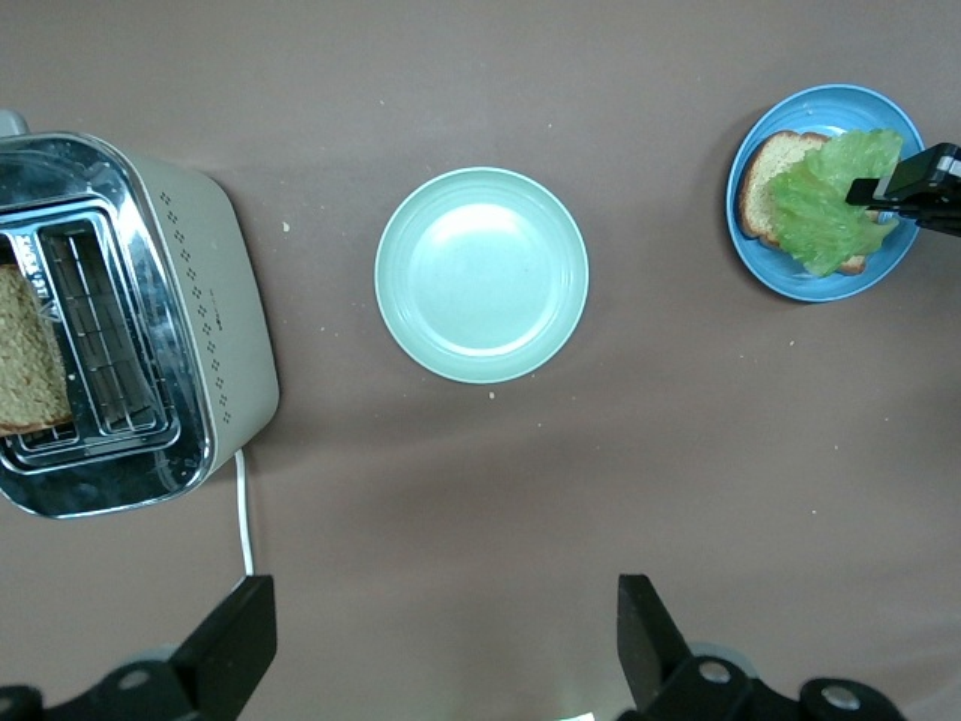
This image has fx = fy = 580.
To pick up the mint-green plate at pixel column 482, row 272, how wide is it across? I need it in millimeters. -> Somewhere near 201 mm.
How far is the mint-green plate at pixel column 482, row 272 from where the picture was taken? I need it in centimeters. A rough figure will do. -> It's roughly 56 cm from the lens.
